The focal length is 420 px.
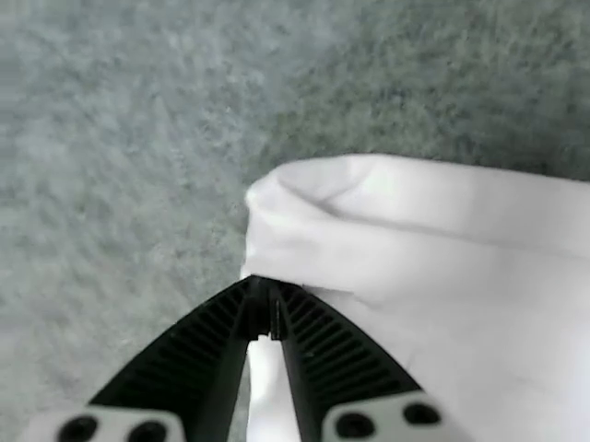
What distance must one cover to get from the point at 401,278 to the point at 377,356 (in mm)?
38

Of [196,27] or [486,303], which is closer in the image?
[196,27]

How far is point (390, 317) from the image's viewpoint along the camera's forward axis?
0.431ft

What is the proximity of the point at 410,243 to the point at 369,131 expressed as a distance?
3.5 centimetres

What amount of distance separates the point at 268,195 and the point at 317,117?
2.6 centimetres

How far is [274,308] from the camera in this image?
0.390 ft

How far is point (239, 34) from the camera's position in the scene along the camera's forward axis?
9.8 centimetres

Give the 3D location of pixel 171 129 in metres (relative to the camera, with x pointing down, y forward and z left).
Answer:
(-0.023, 0.110, 0.029)

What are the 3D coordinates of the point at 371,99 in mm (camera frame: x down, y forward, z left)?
(-29, 105, -22)

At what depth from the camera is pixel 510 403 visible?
14.1 cm

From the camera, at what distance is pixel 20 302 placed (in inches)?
5.58

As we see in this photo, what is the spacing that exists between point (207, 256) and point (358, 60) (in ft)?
0.234

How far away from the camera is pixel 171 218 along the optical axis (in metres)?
0.124

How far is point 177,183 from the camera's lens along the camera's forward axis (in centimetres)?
11.8

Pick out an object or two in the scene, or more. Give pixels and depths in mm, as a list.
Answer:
- white shirt (424,277): 125 mm

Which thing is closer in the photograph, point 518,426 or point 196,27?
point 196,27

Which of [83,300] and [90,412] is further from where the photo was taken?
[83,300]

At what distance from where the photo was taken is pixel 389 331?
0.133 metres
